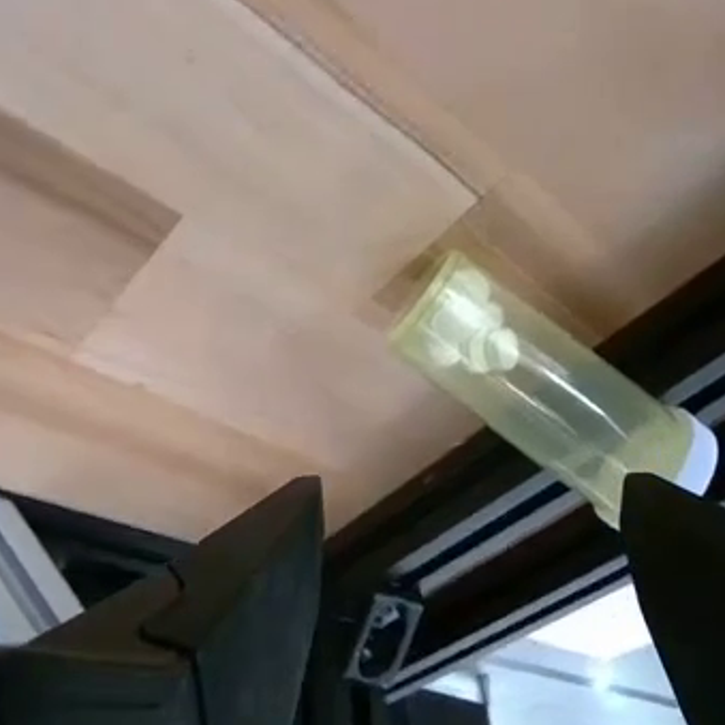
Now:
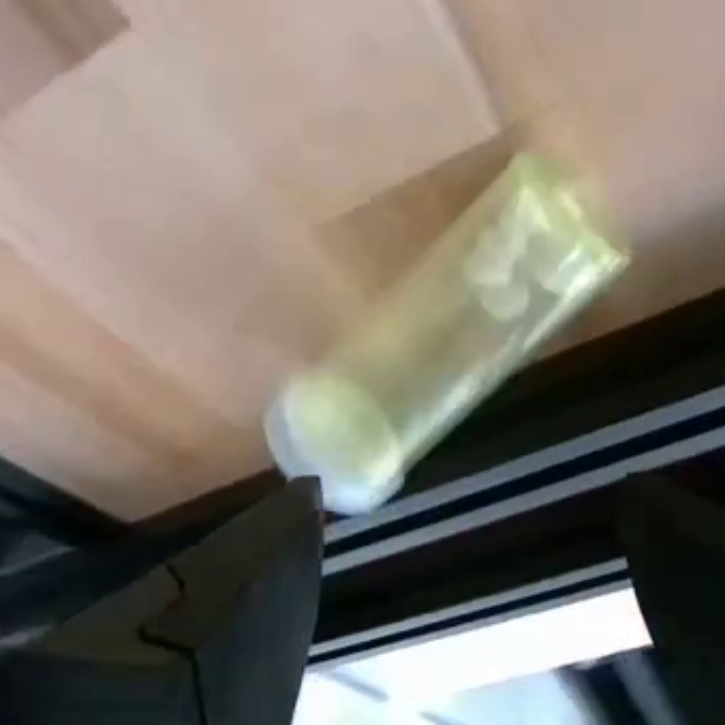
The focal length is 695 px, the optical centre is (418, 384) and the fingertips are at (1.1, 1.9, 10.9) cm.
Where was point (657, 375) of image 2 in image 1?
[681, 347]
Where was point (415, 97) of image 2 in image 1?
[401, 197]
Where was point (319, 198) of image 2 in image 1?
[352, 291]
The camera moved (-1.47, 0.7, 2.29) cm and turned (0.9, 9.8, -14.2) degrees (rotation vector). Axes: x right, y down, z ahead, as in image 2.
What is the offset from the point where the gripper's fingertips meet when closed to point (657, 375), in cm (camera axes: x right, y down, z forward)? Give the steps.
In image 1: (681, 347)
Lens distortion: small
With the camera's turn undone = (681, 347) rotated by (-0.9, -9.8, 14.2) degrees = (553, 408)
Shift in x = 553 - 657 = -104 px
Pixels from centre = 553 - 418 = 135 px
Depth = (focal length · move right - pixels from centre · move ahead) / shift = (695 · (-1.47) - 135 · 2.29) / (-104) = (-1021.65 - 309.15) / (-104) = -1330.8 / (-104) = 12.8 cm
Right of the camera = (x - centre x) · depth / focal length = (657 - 418) · 12.8 / 695 = 4.4 cm
Down from the camera = (y - centre y) · depth / focal length = (375 - 384) · 12.8 / 695 = -0.2 cm
Offset = (right, down, depth) - fingertips = (4.4, -0.2, 12.8) - (1.1, 1.9, 10.9) = (3.3, -2.1, 1.9) cm
Between the fingers? no
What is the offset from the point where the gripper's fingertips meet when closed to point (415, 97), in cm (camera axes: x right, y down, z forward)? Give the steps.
In image 1: (401, 197)
Lens distortion: small
With the camera's turn undone = (401, 197) rotated by (-0.9, -9.8, 14.2) degrees = (328, 193)
Shift in y = 193 - 97 = 96 px
Pixels from centre = 193 - 384 = -191 px
Depth = (focal length · move down - pixels from centre · move ahead) / shift = (695 · 0.7 - (-191) · 2.29) / 96 = (486.5 - (-437.39)) / 96 = 923.89 / 96 = 9.6 cm
Right of the camera = (x - centre x) · depth / focal length = (415 - 418) · 9.6 / 695 = 0.0 cm
Down from the camera = (y - centre y) · depth / focal length = (97 - 384) · 9.6 / 695 = -4.0 cm
Offset = (right, down, depth) - fingertips = (0.0, -4.0, 9.6) - (1.1, 1.9, 10.9) = (-1.1, -5.9, -1.3) cm
Between the fingers? no
